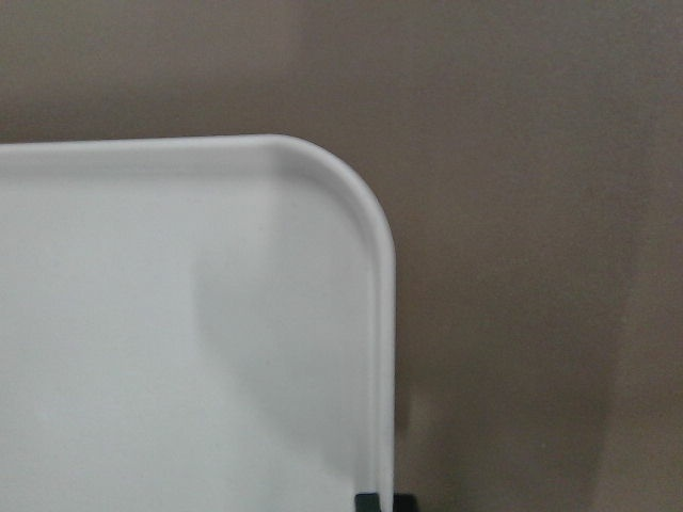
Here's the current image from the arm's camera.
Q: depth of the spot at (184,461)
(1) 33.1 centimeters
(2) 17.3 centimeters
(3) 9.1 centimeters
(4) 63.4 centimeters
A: 2
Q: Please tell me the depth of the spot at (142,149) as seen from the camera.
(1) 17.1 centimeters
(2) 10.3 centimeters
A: 1
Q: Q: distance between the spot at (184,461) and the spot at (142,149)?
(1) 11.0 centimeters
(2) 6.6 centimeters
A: 1
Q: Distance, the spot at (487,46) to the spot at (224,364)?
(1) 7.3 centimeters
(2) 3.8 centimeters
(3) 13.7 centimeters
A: 3
